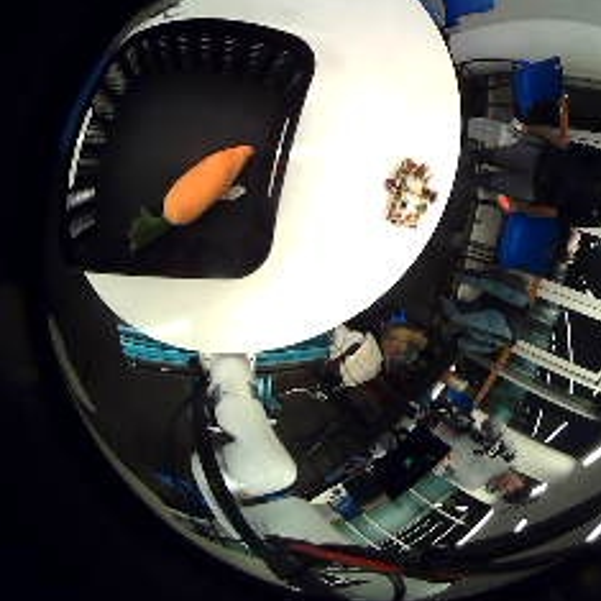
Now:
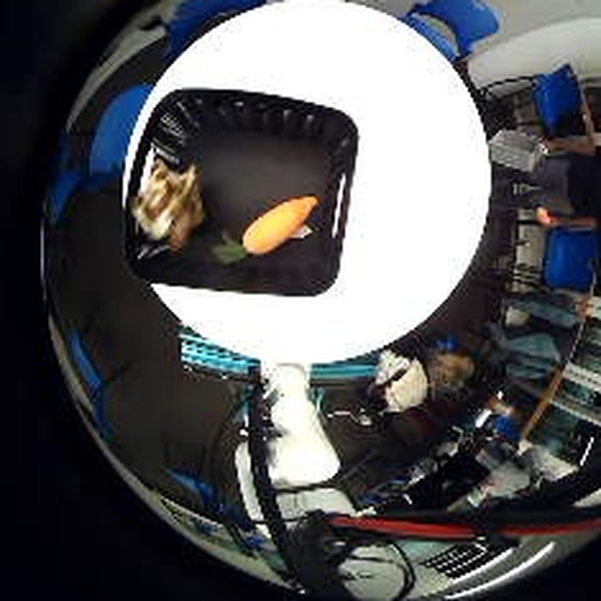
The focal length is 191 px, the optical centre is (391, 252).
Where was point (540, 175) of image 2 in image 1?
[507, 157]
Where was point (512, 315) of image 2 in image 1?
[464, 291]
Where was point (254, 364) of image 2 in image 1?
[194, 354]
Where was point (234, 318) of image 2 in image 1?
[162, 305]
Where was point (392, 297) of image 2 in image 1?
[345, 275]
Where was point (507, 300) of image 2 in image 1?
[460, 276]
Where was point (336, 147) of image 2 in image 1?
[287, 83]
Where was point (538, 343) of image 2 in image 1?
[490, 320]
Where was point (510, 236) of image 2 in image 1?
[466, 213]
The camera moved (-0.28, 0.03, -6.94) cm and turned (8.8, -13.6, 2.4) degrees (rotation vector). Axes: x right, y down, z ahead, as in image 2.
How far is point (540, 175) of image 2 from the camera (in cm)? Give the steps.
Match in image 1: (507, 157)
Lens distortion: too large to triangulate
Depth ≈ 103.5 cm
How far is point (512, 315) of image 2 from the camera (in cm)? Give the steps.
Match in image 1: (464, 291)
Lens distortion: too large to triangulate
Depth ≈ 226.6 cm
